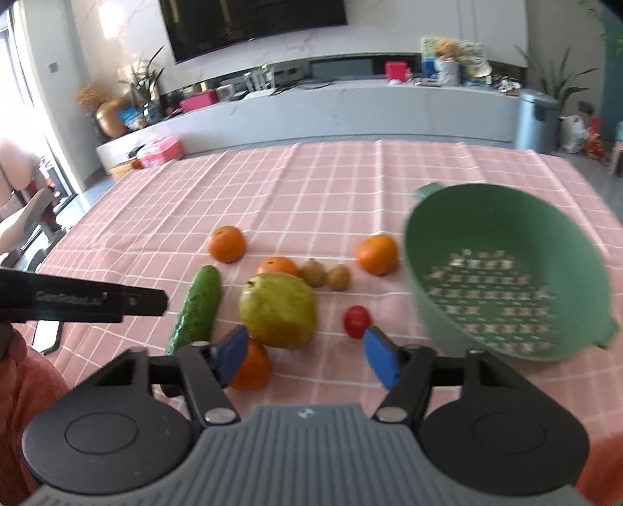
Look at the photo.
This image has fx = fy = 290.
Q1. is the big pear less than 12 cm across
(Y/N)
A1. Y.

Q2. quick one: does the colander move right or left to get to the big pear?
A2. Left.

